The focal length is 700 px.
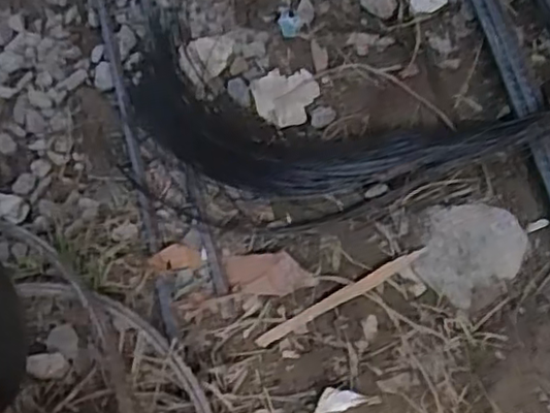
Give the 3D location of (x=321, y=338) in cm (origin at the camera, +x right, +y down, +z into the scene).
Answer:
(3.8, 10.8, 57.8)

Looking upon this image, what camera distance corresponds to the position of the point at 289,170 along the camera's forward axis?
60.9 cm

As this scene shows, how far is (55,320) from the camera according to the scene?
1.969ft

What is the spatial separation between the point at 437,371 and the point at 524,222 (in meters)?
0.150

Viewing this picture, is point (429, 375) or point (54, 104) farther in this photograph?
point (54, 104)

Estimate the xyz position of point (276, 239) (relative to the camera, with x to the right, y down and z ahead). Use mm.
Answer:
(1, 28, 610)

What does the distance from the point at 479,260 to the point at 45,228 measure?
1.236ft

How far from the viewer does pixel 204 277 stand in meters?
0.598

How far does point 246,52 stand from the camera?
680 millimetres

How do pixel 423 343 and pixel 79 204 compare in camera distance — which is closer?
pixel 423 343

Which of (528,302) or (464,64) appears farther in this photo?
(464,64)

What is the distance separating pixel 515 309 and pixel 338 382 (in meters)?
0.155

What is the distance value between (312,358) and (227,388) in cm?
7.2

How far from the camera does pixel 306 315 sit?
58.5 cm

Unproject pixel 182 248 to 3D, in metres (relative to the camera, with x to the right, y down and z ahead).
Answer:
(-0.080, 0.036, 0.610)

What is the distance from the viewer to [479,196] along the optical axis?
610mm

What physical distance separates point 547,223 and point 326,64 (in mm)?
249

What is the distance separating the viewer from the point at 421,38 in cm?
67.2

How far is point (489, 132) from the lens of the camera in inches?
23.35

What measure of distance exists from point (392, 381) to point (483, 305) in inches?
3.80

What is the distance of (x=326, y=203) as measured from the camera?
0.611m
